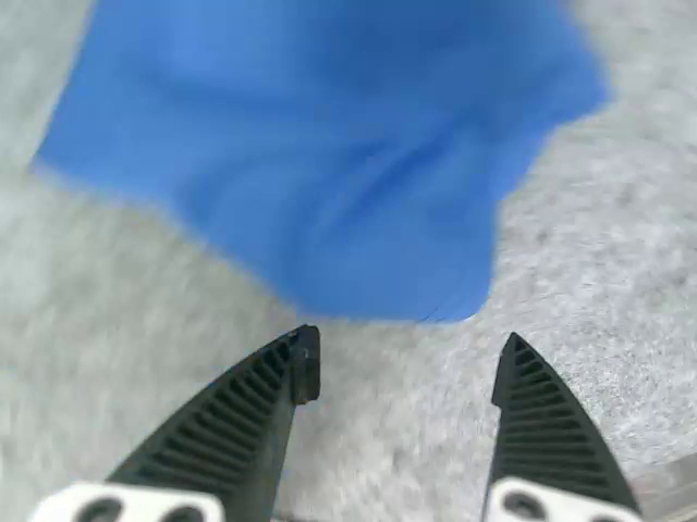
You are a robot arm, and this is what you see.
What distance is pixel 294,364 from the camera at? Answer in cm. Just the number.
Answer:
11.6
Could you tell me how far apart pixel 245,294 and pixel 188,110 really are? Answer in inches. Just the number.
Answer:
3.3
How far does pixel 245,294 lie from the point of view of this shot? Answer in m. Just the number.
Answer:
0.223
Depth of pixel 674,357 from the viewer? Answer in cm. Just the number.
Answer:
23.6
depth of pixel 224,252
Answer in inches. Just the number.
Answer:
7.6
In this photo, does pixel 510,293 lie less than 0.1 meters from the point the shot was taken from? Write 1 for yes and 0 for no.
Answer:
0
